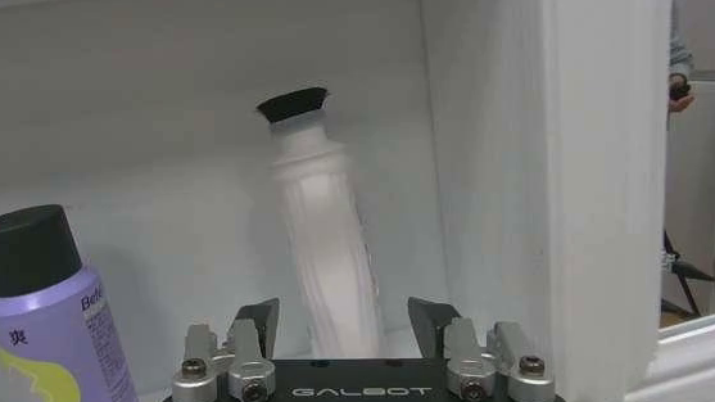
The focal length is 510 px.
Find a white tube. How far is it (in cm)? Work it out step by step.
Pixel: (324, 245)
Endpoints: (288, 234), (359, 218)
Size in the image = √((359 − 288)² + (234 − 218)²) = 73 px
True size ≈ 3.2 cm
Distance = focal length × true size ÷ size in the image = 510 × 3.2 ÷ 73 = 22.4 cm
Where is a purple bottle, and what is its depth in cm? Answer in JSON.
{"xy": [54, 366], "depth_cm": 19.8}
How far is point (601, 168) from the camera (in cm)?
17.5
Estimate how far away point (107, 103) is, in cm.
24.7
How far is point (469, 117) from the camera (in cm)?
22.8
